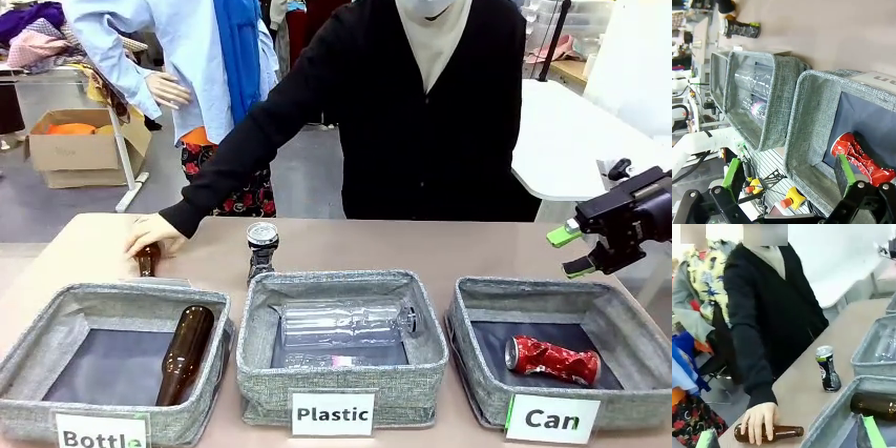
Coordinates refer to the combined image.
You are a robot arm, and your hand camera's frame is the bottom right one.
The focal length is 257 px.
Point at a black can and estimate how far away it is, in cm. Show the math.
Location: (828, 368)
Edges: (822, 345), (833, 392)
Size in the image = √((833 − 822)² + (392 − 345)²) = 48 px
Actual size ≈ 13.8 cm
Depth = focal length × actual size ÷ size in the image = 257 × 13.8 ÷ 48 = 73.9 cm
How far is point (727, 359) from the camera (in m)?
1.538
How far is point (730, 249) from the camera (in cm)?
142.7
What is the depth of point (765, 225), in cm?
84.6
